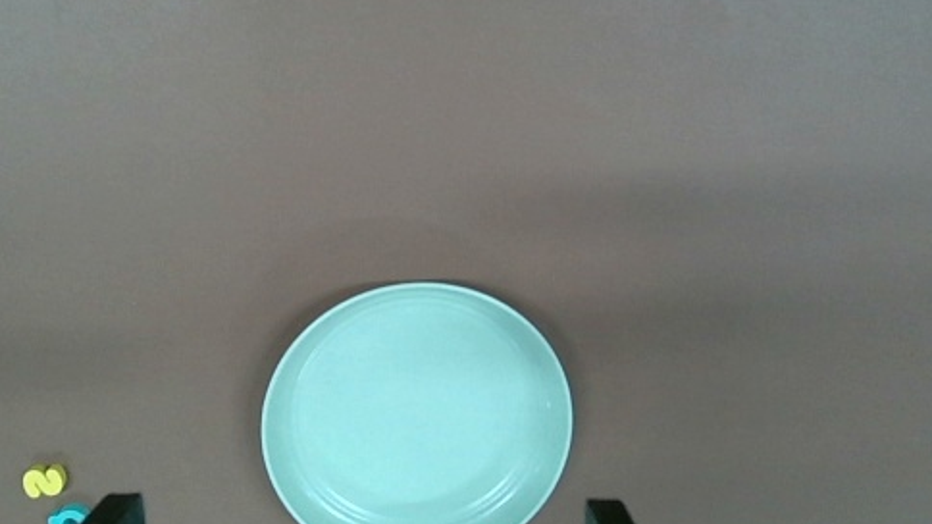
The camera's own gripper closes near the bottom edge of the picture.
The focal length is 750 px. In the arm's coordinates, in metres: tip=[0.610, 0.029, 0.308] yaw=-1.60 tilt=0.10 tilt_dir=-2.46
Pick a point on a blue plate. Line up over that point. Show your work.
Blue plate: pixel (418, 419)
Where the gripper would land: (364, 242)
Offset right in the picture: about 0.034 m
Offset up in the picture: about -0.120 m
Picture right, in the arm's axes = (cos(yaw), sin(yaw)) = (cos(-1.60), sin(-1.60)) = (-0.029, -1.000)
Picture up, in the arm's axes = (-sin(yaw), cos(yaw)) = (1.000, -0.029)
Move = offset right * picture right + offset up * picture up = 0.034 * (-0.029, -1.000) + (-0.120) * (1.000, -0.029) = (-0.121, -0.031) m
Target = tip + move = (0.610, 0.029) + (-0.121, -0.031) = (0.489, -0.002) m
Length of the move = sqrt((-0.121)^2 + (-0.031)^2) = 0.125 m
Lined up already (within 0.02 m)? 0.125 >= 0.02, so no
